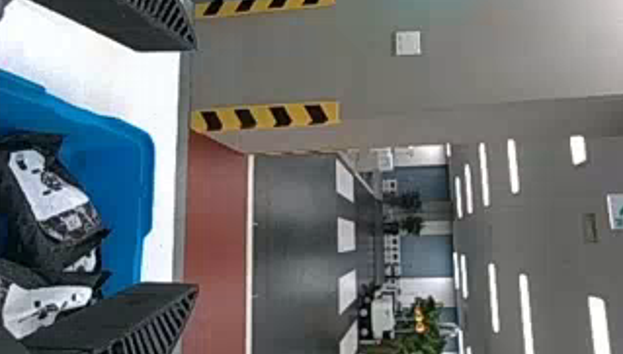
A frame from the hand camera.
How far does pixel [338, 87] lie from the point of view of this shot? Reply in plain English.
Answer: Approximately 2.12 m.
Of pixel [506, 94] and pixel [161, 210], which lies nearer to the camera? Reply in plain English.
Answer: Closer: pixel [161, 210]
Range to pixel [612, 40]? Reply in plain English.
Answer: I'd say 1.85 m.
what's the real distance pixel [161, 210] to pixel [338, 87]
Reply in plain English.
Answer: Around 1.58 m, point to point.
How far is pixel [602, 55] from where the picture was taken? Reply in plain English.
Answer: Roughly 1.85 m.
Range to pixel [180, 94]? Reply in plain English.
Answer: Roughly 2.21 m.
